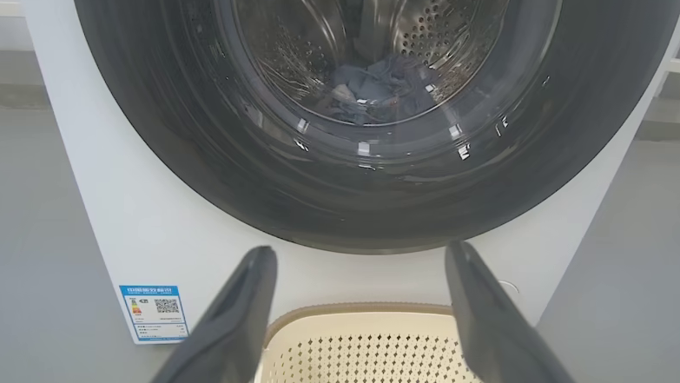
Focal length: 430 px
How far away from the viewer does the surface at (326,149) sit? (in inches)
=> 16.3
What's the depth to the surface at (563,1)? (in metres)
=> 0.336
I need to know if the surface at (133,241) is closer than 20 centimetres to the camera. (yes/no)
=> no
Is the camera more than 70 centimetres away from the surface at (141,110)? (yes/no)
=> no
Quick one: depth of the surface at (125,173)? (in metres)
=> 0.420
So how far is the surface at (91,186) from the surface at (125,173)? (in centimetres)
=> 3.9
